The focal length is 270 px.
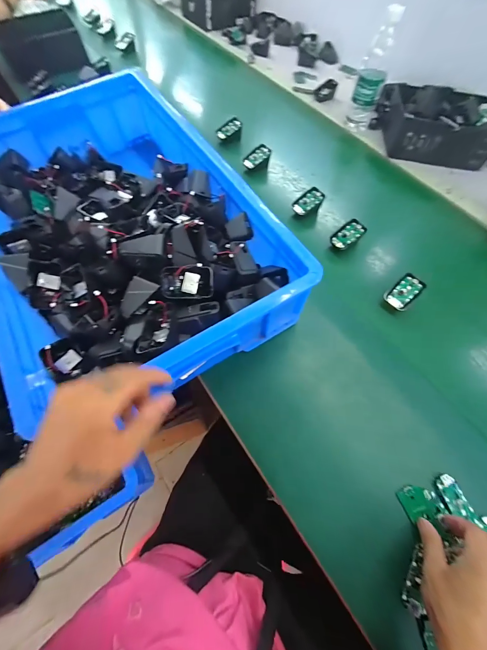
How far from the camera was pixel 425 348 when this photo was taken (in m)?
0.86

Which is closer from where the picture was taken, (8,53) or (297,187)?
(297,187)

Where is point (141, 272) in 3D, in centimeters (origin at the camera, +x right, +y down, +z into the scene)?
(-15.6, -8.0, 41.4)

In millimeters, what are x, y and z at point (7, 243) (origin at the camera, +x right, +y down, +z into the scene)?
(-377, -129, 433)

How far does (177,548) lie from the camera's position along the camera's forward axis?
1.469 ft

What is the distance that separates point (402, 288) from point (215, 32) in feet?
4.14

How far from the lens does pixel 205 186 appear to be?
1.509 ft

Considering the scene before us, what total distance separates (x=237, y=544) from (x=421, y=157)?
38.55 inches

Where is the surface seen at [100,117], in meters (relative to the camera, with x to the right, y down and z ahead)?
(-0.327, -0.473, 0.619)

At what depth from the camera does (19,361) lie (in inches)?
12.59

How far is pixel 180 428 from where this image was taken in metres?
1.04

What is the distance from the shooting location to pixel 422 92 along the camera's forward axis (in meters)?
0.68

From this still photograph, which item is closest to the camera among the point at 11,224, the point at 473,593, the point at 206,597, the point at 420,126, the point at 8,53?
the point at 473,593

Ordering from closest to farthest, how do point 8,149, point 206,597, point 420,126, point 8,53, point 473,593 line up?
1. point 473,593
2. point 206,597
3. point 8,149
4. point 420,126
5. point 8,53

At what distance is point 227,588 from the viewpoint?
0.39 m

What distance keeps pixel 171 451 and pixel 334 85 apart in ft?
4.37

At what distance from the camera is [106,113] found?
2.029 feet

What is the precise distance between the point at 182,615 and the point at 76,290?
463 millimetres

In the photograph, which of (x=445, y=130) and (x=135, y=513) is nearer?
(x=445, y=130)

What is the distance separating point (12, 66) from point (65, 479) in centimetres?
124.4

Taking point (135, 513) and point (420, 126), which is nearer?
point (420, 126)

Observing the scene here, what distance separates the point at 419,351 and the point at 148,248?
88.3cm

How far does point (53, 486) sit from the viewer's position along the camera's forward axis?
19.2 cm
